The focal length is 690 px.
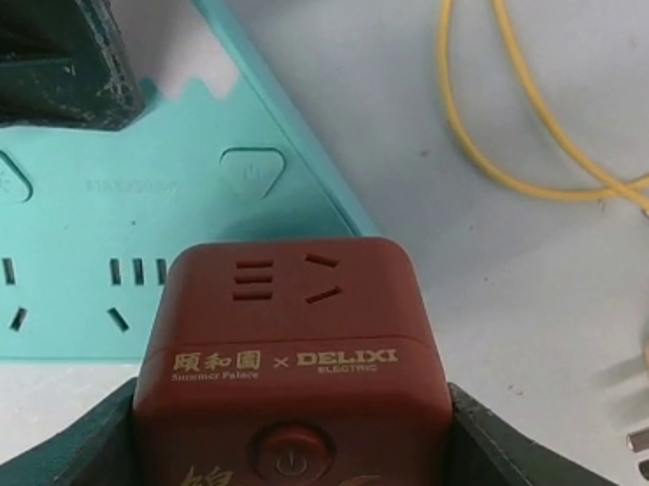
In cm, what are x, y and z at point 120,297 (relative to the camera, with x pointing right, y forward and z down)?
(-5.6, 18.5, 1.5)

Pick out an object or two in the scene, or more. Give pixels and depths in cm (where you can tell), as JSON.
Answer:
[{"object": "yellow cable", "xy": [567, 142]}, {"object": "red cube plug adapter", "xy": [293, 435], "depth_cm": 11.1}]

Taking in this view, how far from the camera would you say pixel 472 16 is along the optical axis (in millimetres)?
213

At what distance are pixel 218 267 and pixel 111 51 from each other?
4.8cm

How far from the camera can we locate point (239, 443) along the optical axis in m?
0.11

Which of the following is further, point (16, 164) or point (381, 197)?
point (381, 197)

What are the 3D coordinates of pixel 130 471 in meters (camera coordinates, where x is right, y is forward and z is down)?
(-0.034, 0.115, 0.040)

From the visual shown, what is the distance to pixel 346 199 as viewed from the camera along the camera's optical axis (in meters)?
0.18

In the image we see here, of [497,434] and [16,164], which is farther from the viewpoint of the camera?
[16,164]

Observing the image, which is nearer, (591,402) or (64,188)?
(64,188)

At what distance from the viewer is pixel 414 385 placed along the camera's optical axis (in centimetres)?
11.5

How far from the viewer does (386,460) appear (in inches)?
4.56

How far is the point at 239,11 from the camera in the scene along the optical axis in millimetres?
210

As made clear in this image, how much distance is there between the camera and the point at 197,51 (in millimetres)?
167

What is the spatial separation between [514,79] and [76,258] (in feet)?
0.46

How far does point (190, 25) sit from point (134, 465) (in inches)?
4.03

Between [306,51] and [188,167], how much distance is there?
0.198 ft

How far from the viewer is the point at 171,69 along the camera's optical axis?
168mm
